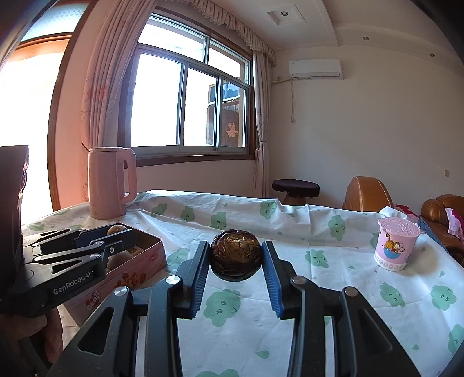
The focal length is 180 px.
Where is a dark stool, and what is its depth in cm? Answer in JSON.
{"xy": [297, 189], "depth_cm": 194.1}
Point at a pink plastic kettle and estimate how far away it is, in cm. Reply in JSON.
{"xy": [108, 199], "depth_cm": 43.8}
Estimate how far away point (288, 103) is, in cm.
227.1
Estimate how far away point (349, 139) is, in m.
1.89
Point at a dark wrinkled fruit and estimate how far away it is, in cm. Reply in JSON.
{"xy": [235, 255], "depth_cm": 10.5}
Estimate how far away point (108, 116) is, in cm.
81.8
